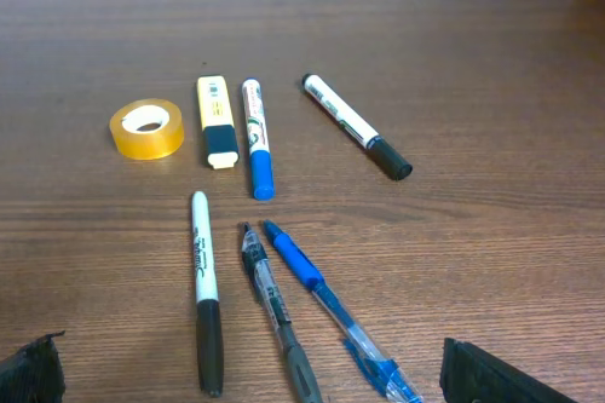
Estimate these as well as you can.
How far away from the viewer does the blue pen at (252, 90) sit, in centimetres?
About 34 cm
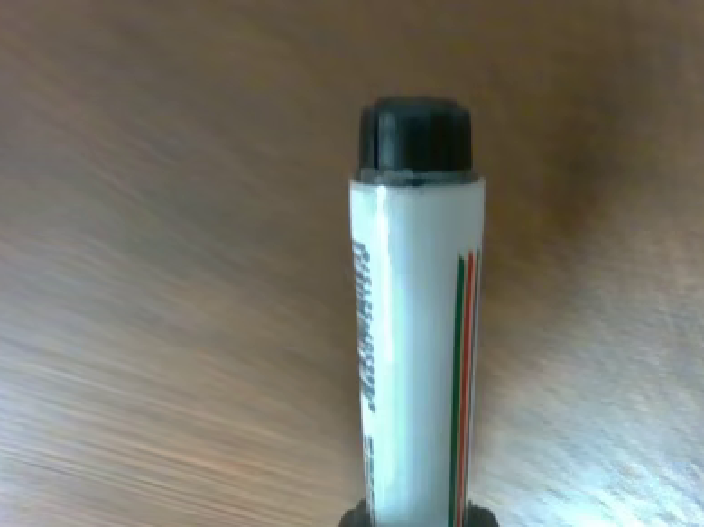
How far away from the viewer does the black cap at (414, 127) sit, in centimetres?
About 7 cm
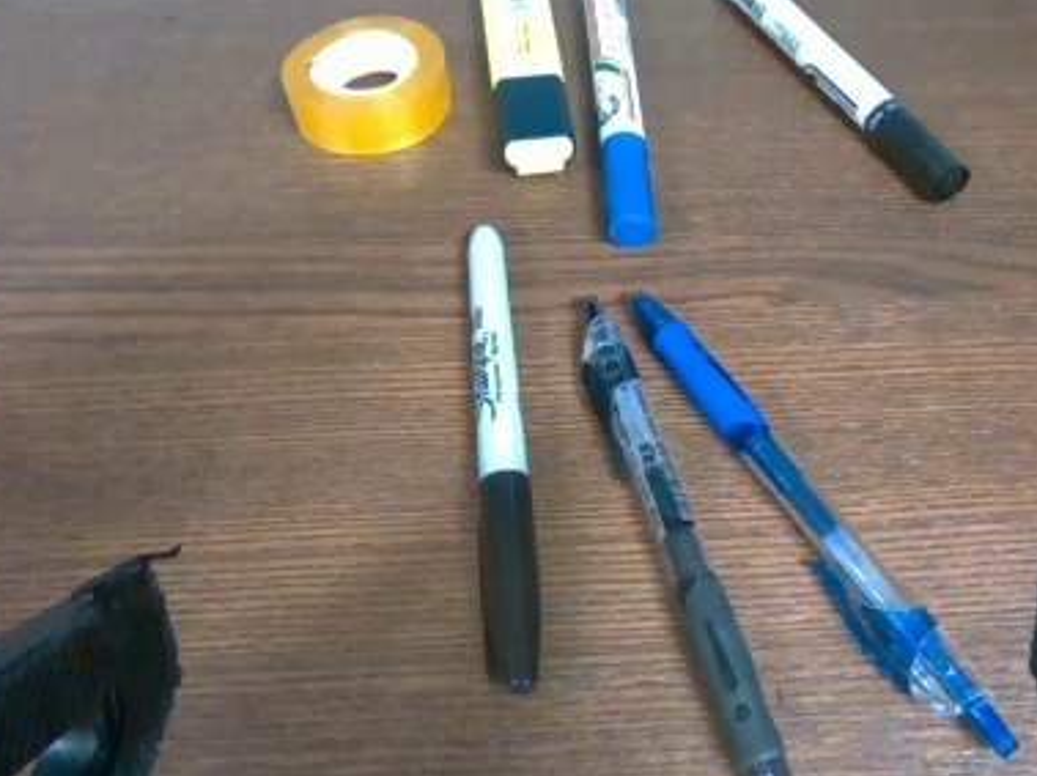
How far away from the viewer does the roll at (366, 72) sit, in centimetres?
About 31 cm
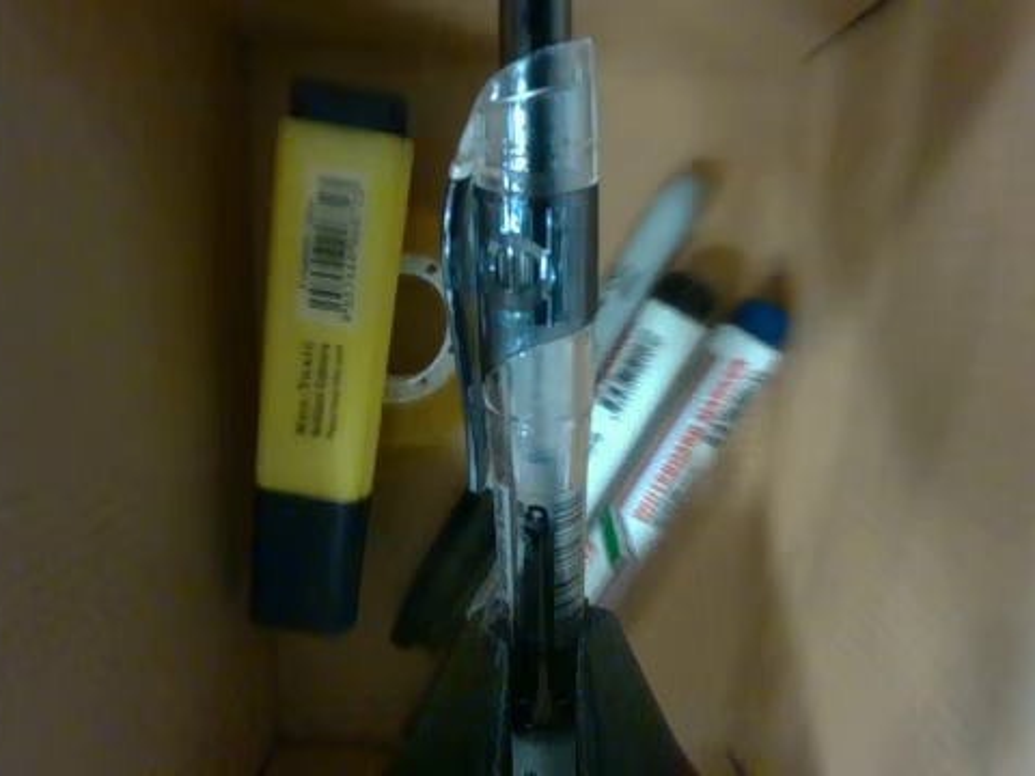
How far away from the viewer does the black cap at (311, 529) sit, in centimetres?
About 15 cm
